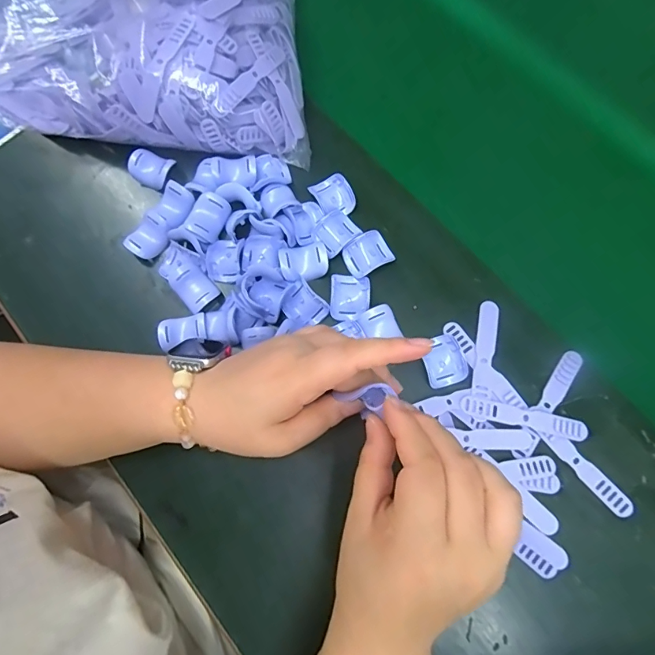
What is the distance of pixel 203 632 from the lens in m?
0.356

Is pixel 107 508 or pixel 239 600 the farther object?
pixel 107 508

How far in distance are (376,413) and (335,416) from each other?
1.34 inches

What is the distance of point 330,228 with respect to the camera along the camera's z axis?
14.77 inches

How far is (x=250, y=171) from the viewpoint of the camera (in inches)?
15.10

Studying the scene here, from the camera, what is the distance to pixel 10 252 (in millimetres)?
380

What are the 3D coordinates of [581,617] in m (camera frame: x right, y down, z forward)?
(0.171, 0.196, 0.326)

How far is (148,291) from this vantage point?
0.373 m

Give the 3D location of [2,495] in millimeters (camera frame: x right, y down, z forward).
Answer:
(-183, 94, 245)

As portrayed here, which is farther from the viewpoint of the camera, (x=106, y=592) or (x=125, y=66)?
(x=125, y=66)

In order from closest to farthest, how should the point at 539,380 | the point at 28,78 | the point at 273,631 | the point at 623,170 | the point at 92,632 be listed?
the point at 92,632
the point at 273,631
the point at 539,380
the point at 28,78
the point at 623,170

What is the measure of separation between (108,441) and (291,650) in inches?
7.35

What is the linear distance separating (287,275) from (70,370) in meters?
0.175

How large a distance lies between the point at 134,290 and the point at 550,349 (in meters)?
0.343

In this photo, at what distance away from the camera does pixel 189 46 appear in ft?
1.113

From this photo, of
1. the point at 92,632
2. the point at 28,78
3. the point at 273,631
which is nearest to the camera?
the point at 92,632

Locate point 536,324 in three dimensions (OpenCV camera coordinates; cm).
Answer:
(16.8, -0.3, 37.5)

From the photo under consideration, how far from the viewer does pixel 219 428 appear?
0.877ft

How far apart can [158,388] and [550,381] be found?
11.40 inches

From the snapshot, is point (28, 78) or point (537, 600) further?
point (28, 78)

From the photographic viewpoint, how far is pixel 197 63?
0.341 meters

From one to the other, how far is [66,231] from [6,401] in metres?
0.168

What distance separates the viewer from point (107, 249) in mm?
380
